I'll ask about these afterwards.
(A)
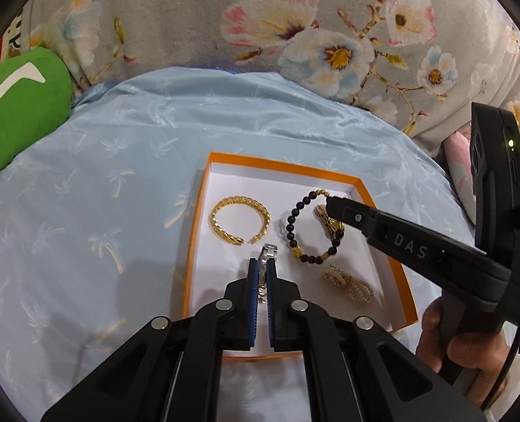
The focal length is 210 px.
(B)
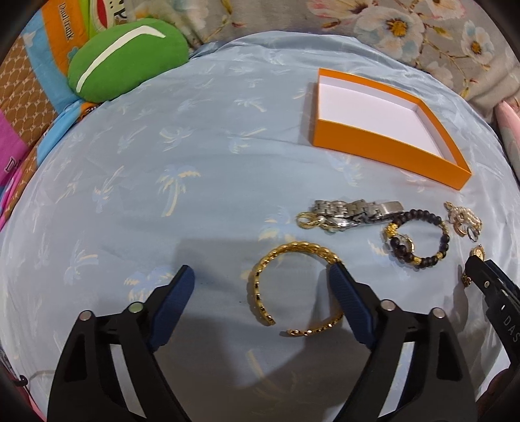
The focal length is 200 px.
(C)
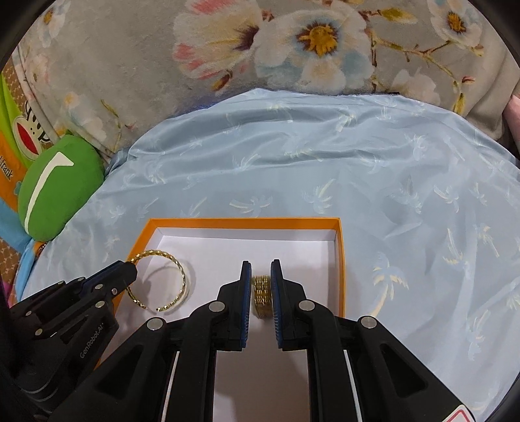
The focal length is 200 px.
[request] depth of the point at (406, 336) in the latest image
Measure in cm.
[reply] 10.2 cm
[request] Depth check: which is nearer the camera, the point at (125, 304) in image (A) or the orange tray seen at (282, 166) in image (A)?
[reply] the point at (125, 304) in image (A)
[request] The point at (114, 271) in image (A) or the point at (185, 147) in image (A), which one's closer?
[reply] the point at (114, 271) in image (A)
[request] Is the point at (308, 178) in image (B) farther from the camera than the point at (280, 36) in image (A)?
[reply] no
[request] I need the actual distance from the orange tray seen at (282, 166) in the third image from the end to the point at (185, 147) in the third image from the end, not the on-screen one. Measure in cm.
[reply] 14.2 cm
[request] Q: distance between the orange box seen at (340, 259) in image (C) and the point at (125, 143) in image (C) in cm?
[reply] 56.4 cm
